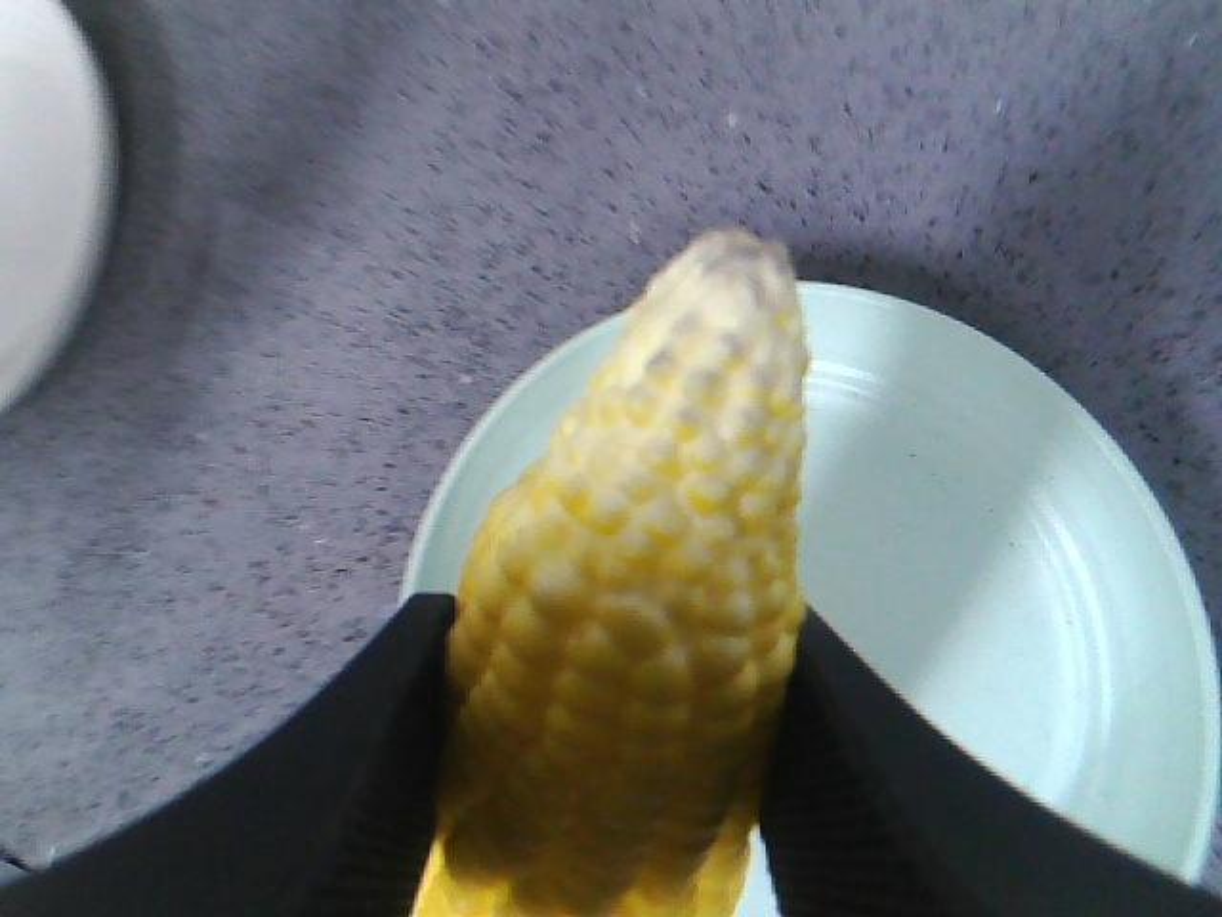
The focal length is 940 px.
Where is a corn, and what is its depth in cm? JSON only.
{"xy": [625, 629], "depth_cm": 9.1}
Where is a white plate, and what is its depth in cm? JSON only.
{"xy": [990, 553], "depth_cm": 23.6}
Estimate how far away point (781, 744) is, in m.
0.101
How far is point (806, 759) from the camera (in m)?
0.093
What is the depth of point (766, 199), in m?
0.270
